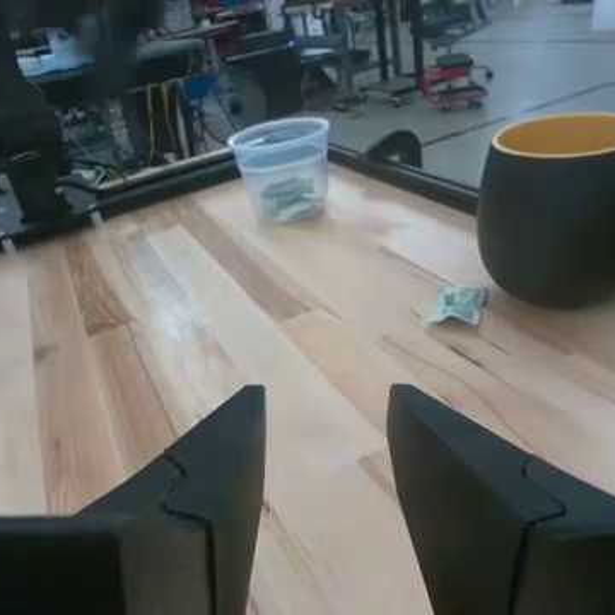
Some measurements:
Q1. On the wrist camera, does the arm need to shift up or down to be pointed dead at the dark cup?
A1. up

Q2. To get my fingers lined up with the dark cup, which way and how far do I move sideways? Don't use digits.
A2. fifteen centimetres to the right

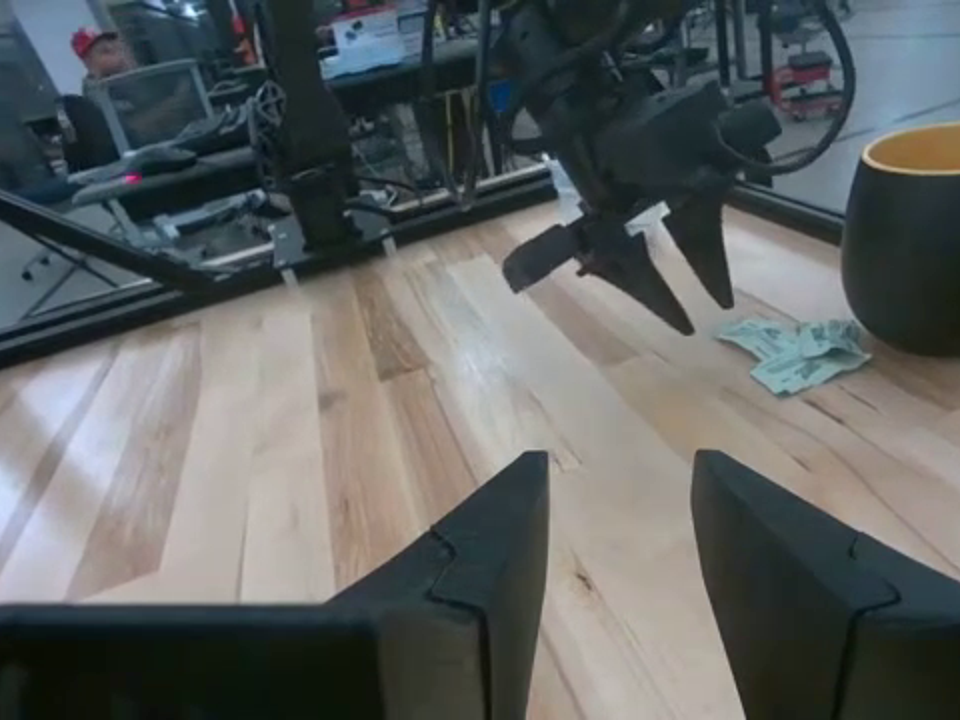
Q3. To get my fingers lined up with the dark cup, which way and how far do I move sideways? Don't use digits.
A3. eighteen centimetres to the right

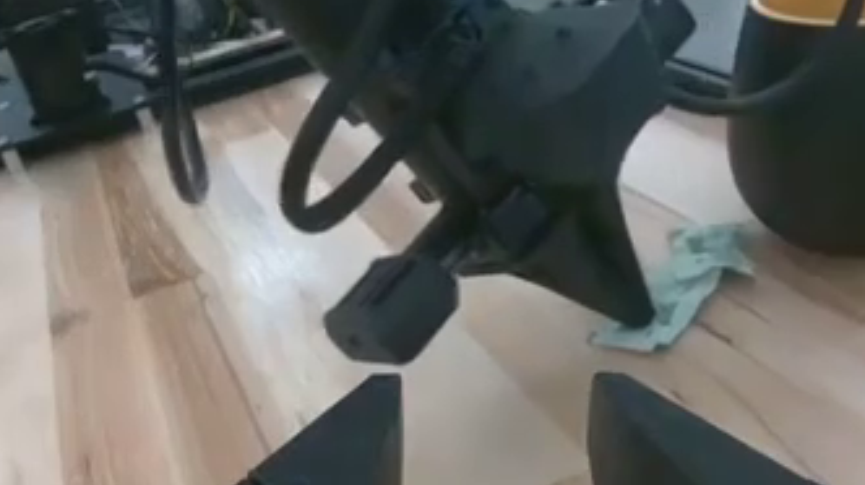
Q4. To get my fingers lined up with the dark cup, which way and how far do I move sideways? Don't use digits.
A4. sixteen centimetres to the right

